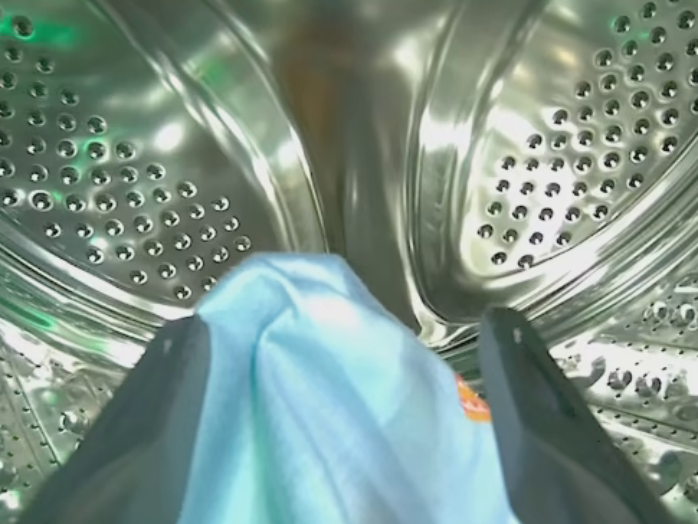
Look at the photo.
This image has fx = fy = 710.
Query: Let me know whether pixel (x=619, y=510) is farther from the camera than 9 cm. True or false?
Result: false
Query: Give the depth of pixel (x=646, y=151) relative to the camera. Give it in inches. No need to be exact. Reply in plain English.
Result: Pixel (x=646, y=151) appears at a camera distance of 14 in.
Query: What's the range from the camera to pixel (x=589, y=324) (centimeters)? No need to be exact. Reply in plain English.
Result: The distance between the lens and pixel (x=589, y=324) is 39 cm.
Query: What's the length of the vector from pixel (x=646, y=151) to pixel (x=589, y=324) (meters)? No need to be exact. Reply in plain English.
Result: The vector from pixel (x=646, y=151) to pixel (x=589, y=324) has a length of 0.10 m.
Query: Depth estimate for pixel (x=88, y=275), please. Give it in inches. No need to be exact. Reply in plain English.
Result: The distance between the lens and pixel (x=88, y=275) is 15 in.
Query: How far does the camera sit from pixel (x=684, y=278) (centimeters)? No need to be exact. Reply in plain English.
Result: The camera sees pixel (x=684, y=278) at a depth of 36 cm.
